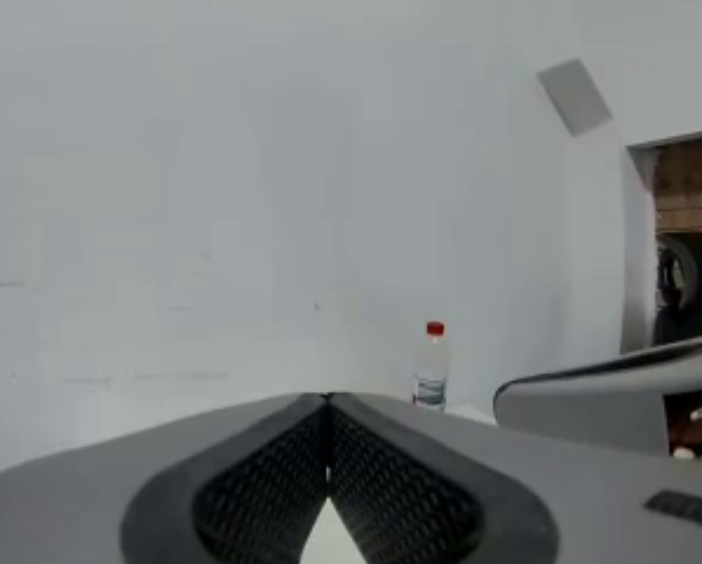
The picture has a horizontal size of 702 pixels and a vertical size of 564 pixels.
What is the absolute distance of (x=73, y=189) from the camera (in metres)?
0.468

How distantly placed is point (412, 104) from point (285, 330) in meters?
0.554

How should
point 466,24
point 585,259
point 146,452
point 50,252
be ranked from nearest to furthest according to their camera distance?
point 146,452, point 50,252, point 466,24, point 585,259

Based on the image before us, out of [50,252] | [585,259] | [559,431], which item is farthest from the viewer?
[585,259]

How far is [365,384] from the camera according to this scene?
2.431 feet

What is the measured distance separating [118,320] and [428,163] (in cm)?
69.2

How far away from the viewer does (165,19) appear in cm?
48.1

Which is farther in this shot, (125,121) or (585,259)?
(585,259)

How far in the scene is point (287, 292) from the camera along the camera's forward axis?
2.131 feet

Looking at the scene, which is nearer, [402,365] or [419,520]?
[419,520]

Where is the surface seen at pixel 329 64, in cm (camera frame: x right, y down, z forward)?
(-3.9, -43.9, 62.8)

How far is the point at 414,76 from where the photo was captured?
71.7cm

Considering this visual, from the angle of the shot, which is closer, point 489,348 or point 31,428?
point 31,428

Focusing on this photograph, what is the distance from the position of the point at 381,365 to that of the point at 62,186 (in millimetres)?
688

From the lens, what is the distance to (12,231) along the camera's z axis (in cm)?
43.3

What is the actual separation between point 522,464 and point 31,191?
687 millimetres

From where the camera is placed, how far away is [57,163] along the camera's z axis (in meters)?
0.449

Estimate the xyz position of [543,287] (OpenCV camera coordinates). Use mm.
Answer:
(550, 31, 967)

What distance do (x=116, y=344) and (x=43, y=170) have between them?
0.316 metres

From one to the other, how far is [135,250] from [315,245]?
0.322m

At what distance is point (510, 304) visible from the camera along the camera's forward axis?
2.979 ft

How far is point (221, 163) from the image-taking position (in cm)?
56.9

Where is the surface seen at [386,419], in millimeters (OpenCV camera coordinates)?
(10, 39, 100)
